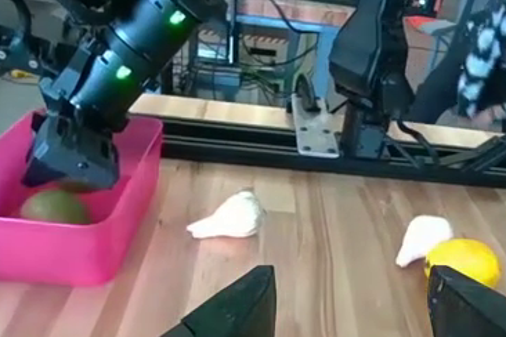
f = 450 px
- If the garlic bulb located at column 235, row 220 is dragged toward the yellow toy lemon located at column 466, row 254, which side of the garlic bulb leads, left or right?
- right
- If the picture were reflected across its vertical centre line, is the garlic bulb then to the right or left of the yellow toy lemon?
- right
